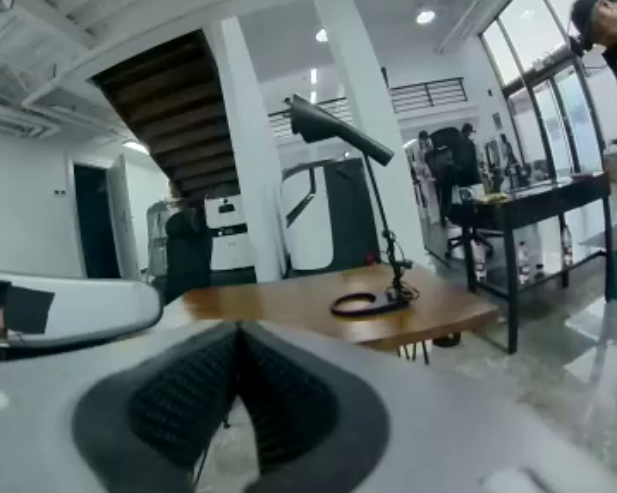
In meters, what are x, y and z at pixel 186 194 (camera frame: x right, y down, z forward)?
(-1.811, -0.739, 3.536)

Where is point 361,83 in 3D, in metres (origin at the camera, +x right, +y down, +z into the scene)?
(0.364, -0.951, 1.392)

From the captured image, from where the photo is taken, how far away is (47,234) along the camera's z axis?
2.266 meters

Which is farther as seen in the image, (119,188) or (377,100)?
(119,188)

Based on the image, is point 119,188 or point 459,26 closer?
point 119,188

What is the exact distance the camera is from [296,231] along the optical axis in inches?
79.32

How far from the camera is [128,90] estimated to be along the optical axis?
6.346 feet

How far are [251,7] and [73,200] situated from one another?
3.390 m

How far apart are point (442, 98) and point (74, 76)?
825.4 cm

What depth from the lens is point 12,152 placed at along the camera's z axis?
1670 millimetres

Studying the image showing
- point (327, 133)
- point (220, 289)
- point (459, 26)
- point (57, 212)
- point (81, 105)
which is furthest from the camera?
point (459, 26)

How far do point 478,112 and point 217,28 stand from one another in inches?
297.11

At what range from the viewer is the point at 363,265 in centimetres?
199.7

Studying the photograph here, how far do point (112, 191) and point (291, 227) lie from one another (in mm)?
3293

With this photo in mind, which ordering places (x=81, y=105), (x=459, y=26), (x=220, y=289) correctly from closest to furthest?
1. (x=220, y=289)
2. (x=81, y=105)
3. (x=459, y=26)

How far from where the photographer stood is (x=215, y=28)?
1.490 metres

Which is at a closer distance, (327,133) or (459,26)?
(327,133)

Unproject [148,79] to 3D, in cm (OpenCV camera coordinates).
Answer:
(-155.8, -165.9, 192.0)

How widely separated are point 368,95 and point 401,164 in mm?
449

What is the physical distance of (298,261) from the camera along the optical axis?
6.746 ft

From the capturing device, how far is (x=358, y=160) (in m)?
1.895

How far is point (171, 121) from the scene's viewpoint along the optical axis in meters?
2.403

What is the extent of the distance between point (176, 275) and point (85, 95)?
2247 mm
